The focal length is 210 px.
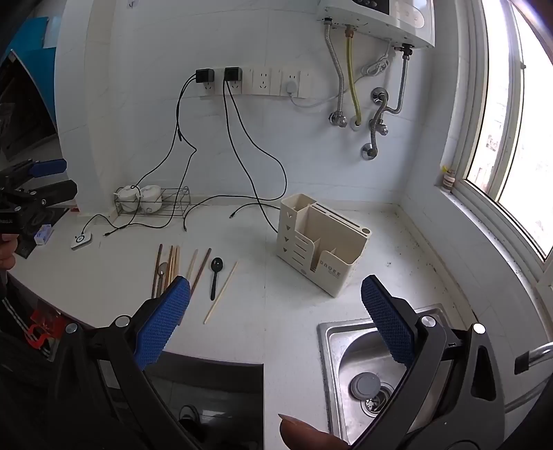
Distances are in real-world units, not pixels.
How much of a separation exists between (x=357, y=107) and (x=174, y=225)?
71.1cm

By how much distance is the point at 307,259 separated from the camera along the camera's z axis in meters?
0.495

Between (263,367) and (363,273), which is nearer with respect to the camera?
(263,367)

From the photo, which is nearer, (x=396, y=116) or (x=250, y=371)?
(x=250, y=371)

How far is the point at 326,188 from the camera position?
776mm

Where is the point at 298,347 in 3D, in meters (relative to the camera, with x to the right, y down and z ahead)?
(0.047, 0.258, 0.370)

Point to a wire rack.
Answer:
(155, 204)

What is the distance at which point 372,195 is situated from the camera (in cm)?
79.3

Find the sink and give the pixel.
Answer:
[349,367]

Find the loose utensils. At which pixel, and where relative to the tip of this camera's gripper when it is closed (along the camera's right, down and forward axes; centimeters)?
(201,270), offset (-19.4, 9.8, 39.2)

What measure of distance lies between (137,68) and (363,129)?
2.702ft

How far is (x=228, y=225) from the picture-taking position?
69.1cm

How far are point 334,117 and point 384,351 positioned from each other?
2.335 ft

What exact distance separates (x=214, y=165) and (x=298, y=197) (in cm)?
35.1

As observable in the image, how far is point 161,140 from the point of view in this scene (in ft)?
2.124

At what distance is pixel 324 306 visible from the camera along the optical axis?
455 mm

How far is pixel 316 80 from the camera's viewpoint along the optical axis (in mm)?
549

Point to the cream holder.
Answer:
(321,249)

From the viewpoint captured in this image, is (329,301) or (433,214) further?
(433,214)

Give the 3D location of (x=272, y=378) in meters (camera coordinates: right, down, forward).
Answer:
(-0.004, 0.296, 0.311)

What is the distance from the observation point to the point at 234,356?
13.57 inches
